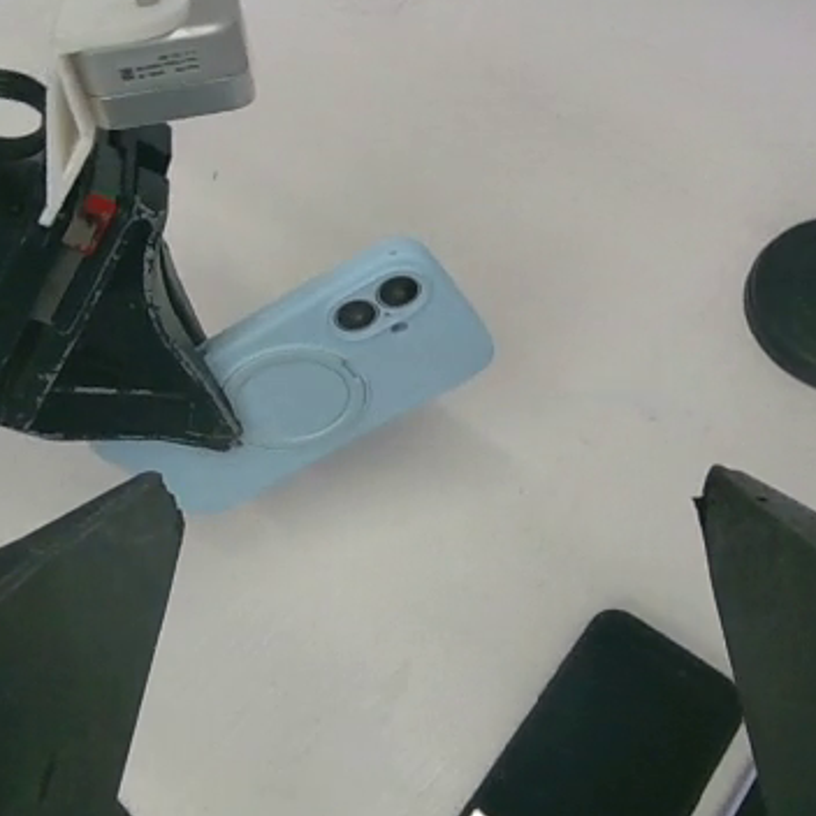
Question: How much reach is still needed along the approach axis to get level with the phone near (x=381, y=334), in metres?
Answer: approximately 0.144m

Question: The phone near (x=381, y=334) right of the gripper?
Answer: no

